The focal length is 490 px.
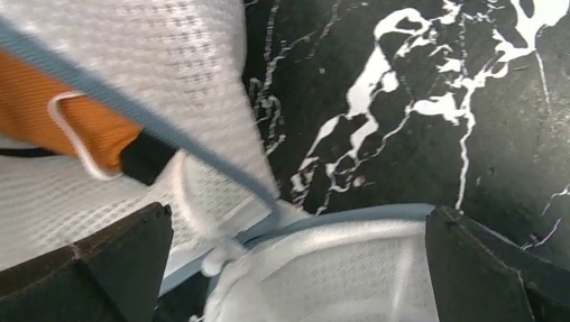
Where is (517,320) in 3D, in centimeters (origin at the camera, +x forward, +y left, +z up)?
(7.7, -3.8, -2.6)

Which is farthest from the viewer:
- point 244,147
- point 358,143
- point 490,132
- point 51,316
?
point 358,143

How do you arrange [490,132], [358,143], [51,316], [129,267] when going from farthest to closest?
[358,143], [490,132], [129,267], [51,316]

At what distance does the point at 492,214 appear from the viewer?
0.592ft

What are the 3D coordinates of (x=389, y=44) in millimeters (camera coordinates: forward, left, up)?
(200, -44, 49)

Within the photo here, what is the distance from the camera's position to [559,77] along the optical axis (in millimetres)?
171

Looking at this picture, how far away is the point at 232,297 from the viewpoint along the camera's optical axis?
19.1cm

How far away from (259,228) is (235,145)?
0.05 m

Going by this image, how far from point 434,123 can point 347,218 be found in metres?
0.05

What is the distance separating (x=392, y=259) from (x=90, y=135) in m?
0.14

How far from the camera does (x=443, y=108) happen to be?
19.0 cm

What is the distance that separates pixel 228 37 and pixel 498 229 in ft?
0.40

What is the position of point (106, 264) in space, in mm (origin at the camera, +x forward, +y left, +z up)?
(104, 37, -21)

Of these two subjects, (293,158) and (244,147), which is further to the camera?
(293,158)

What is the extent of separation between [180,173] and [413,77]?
0.10 meters

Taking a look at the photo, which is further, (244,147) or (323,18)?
(323,18)

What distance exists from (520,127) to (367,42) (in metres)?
0.07

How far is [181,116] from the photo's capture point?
0.14m

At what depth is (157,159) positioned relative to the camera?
0.23 meters

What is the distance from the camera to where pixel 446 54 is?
0.19 meters

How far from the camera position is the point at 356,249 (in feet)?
0.56

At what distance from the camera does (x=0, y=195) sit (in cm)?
19.9

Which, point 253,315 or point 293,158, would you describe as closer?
point 253,315
